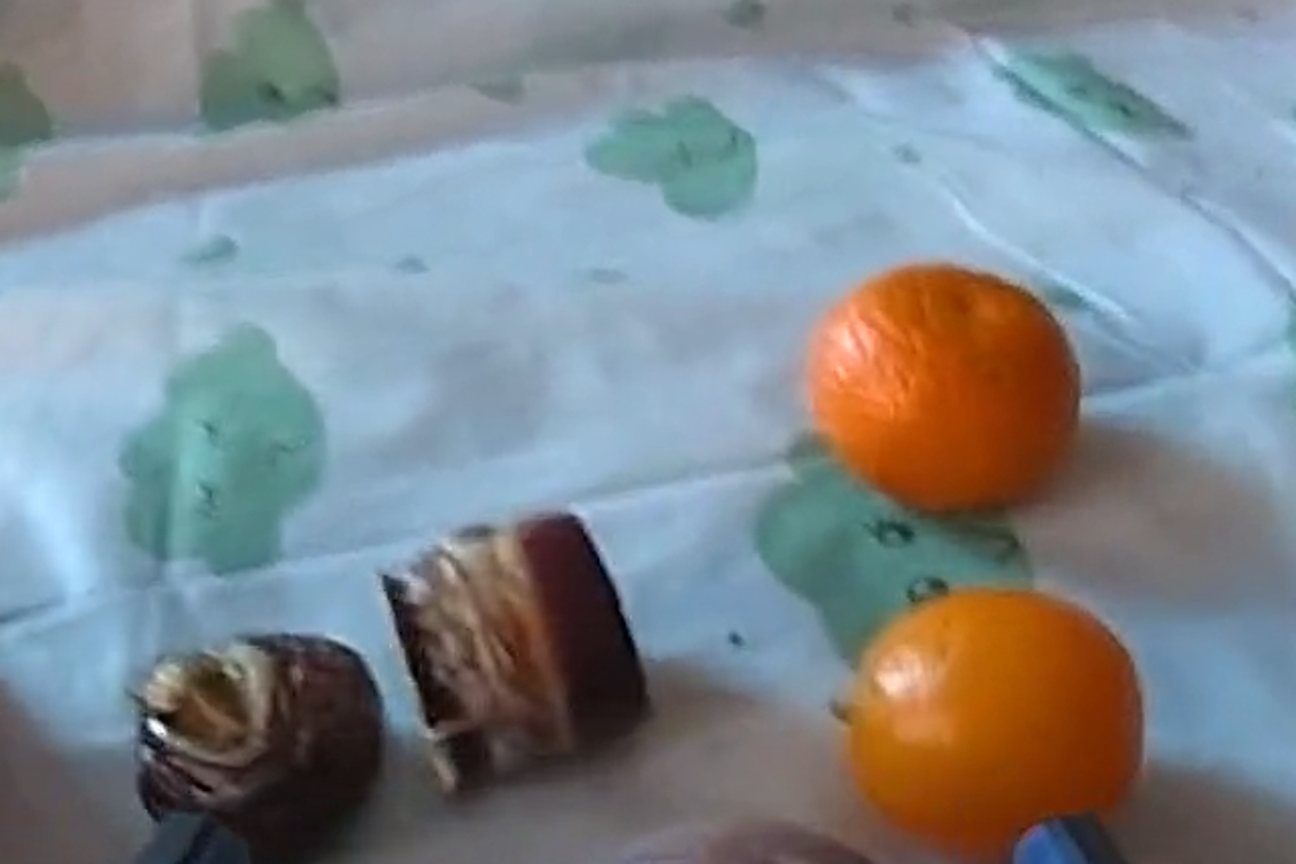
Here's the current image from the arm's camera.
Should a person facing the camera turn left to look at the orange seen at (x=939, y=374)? Yes.
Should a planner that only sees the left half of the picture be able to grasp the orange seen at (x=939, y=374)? No.
